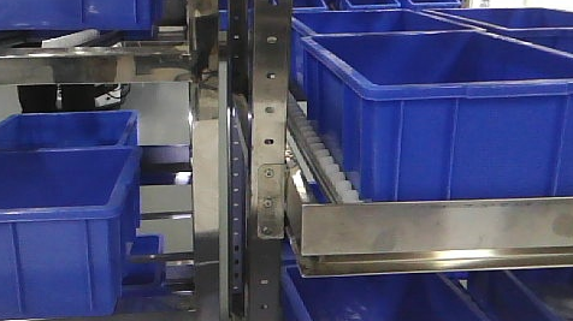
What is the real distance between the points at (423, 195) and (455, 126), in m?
0.095
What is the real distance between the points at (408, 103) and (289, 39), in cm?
17.3
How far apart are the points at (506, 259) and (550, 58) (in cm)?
31.9
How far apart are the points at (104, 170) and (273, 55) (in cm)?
50.8
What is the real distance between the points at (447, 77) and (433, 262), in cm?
49.6
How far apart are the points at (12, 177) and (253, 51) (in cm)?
63.0
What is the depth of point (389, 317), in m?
1.408
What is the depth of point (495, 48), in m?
1.069
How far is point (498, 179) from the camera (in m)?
0.758
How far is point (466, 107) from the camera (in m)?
0.722
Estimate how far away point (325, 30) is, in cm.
158.3
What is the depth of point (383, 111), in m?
0.712
